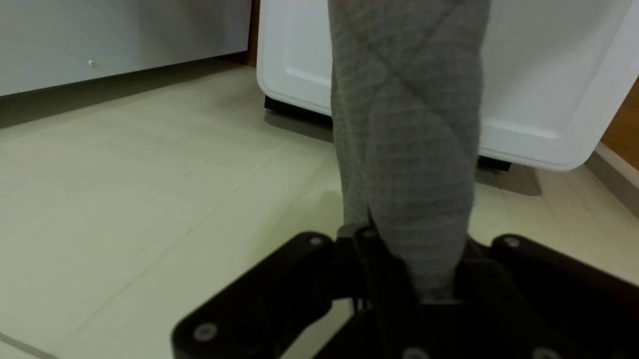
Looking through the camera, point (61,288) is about 33.3 cm away.
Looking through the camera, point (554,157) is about 58.2 cm away.
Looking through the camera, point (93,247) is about 38.4 cm away.
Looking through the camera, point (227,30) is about 105.7 cm away.
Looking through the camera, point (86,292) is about 33.4 cm away.
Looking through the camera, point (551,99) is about 55.6 cm away.
